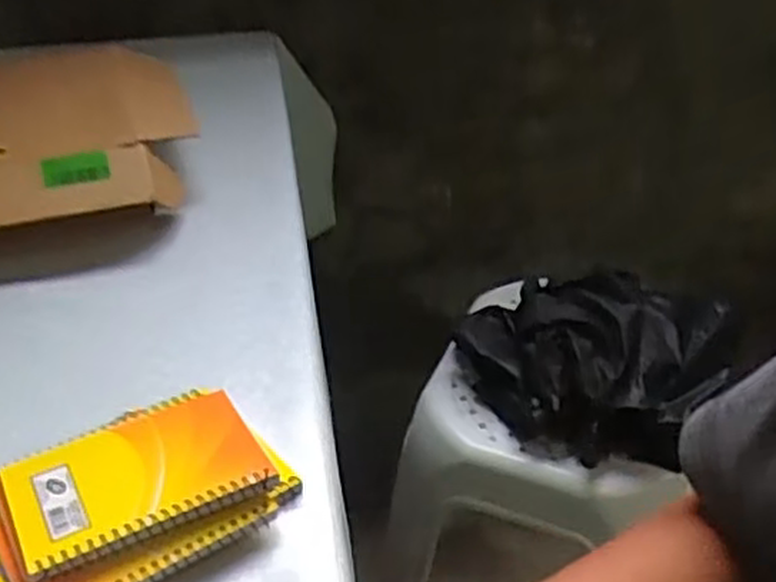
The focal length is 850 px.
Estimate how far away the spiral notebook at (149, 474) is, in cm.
44.7
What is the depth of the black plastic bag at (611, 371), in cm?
80.9
